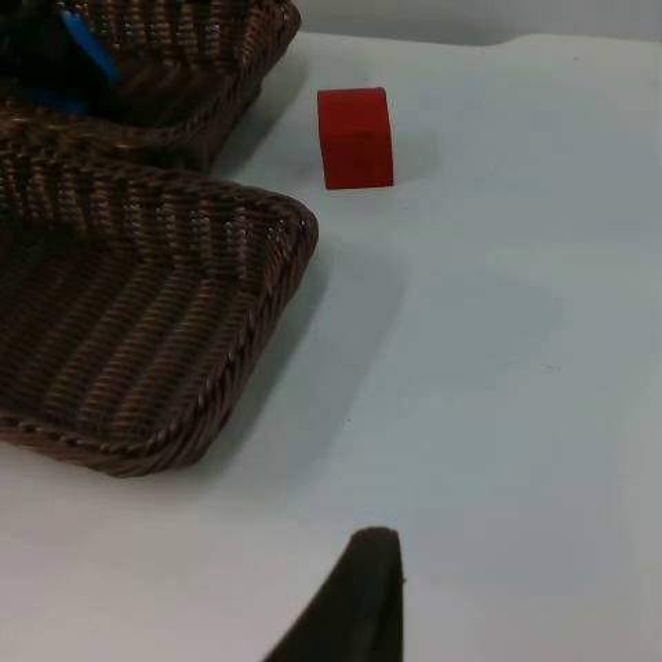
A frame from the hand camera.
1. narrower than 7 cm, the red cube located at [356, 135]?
Yep.
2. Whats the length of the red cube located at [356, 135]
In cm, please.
6.7
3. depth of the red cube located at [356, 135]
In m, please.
0.562
